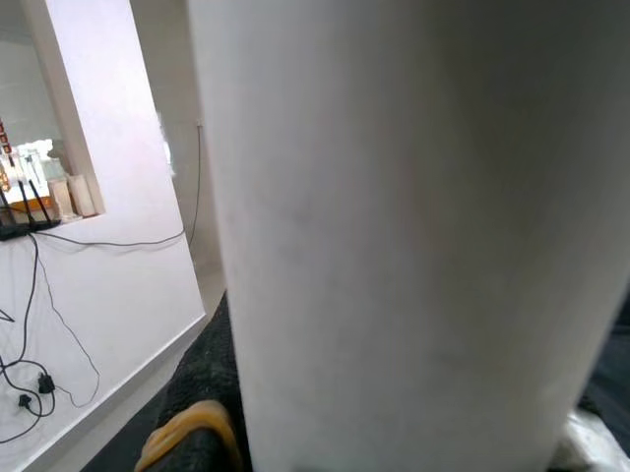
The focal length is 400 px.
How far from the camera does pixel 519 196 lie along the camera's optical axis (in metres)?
0.04

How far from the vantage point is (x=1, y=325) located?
120.7cm

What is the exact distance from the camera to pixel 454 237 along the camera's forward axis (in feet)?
0.15

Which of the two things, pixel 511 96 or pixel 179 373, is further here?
pixel 179 373

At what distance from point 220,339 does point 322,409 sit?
0.03 metres

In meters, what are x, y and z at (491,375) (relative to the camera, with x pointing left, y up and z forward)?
(-0.024, -0.019, 0.054)

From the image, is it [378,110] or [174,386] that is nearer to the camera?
[378,110]

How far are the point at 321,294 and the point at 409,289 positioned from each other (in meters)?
0.01

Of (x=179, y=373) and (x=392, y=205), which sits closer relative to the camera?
(x=392, y=205)

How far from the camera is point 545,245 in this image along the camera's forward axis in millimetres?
48

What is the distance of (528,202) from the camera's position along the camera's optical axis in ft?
0.15

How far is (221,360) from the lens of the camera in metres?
0.07

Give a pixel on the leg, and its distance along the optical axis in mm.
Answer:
[412,226], 47 mm

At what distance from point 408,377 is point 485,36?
42mm

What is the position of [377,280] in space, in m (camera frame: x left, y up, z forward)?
(-0.008, -0.006, 0.050)

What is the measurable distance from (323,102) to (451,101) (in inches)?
0.56

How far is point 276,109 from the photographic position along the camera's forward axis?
49mm

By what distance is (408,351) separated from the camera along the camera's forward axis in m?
0.05
